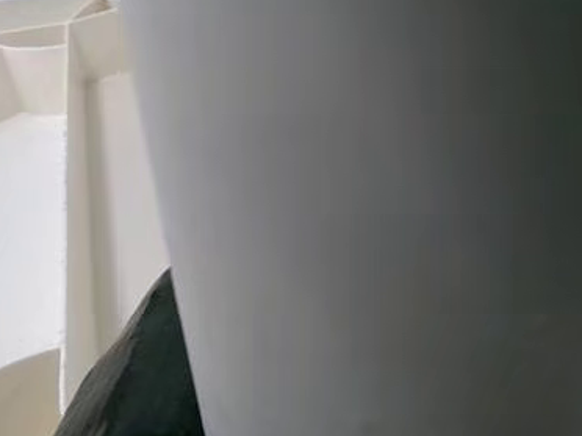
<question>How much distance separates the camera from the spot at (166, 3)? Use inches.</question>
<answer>That's 2.1 in.</answer>
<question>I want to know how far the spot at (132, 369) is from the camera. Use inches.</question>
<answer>Approximately 2.5 in.</answer>
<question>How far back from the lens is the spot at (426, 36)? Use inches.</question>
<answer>Depth: 1.8 in.</answer>
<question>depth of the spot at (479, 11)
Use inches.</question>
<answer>That's 1.7 in.</answer>
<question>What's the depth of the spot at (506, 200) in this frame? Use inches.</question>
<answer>Close to 1.9 in.</answer>
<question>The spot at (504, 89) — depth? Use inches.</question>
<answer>Maybe 1.8 in.</answer>
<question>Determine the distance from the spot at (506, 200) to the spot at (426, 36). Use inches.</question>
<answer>Somewhere around 0.6 in.</answer>
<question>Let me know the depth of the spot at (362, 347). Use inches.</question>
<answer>2.3 in.</answer>
